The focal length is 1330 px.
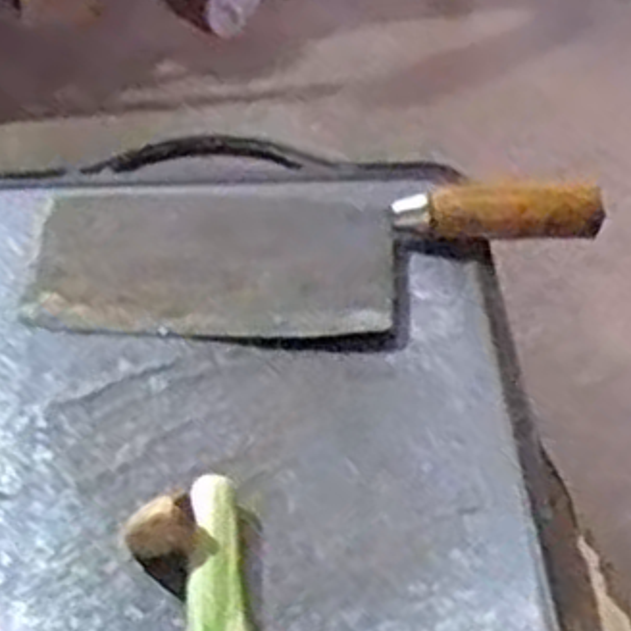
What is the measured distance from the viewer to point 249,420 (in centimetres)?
62.3

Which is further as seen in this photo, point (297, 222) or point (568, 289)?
point (568, 289)

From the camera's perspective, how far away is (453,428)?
626 millimetres

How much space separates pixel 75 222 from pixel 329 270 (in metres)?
0.14

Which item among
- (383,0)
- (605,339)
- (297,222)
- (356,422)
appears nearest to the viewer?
(356,422)

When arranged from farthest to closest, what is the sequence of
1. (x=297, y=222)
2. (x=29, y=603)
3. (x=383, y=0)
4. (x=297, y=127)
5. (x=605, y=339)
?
(x=383, y=0)
(x=297, y=127)
(x=605, y=339)
(x=297, y=222)
(x=29, y=603)

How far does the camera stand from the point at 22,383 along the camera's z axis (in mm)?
641

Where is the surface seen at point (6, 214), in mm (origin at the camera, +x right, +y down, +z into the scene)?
(-168, -54, 740)

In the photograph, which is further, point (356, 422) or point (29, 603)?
point (356, 422)

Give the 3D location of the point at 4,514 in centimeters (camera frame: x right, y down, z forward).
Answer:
(-13.5, 8.7, 57.9)

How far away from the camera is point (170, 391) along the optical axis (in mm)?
637

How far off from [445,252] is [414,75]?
126.4cm

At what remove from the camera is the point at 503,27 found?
81.23 inches

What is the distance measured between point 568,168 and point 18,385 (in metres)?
1.25

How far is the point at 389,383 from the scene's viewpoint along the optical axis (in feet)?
2.12

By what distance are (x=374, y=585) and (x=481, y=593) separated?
0.04 meters

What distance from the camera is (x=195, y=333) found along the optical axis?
66.6cm

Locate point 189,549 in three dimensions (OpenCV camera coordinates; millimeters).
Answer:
(-53, 98, 553)

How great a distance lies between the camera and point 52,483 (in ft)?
1.95

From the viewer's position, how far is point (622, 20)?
81.87 inches

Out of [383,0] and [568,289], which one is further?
[383,0]

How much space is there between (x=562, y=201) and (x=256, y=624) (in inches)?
11.90

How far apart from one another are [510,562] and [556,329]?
0.90m
